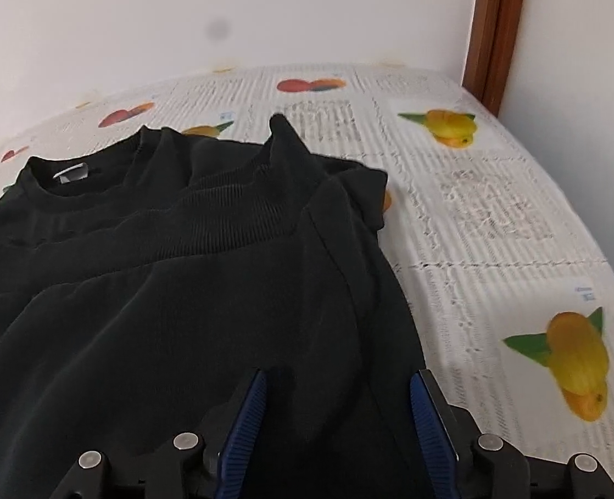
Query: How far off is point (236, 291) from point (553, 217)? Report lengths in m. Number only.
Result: 0.234
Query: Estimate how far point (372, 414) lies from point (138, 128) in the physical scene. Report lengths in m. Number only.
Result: 0.375
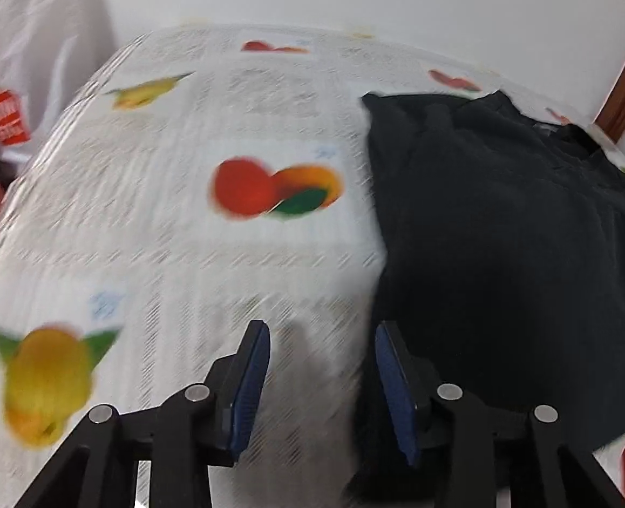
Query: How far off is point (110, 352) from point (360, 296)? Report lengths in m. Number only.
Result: 0.127
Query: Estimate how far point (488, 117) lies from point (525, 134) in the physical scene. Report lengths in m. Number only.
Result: 0.050
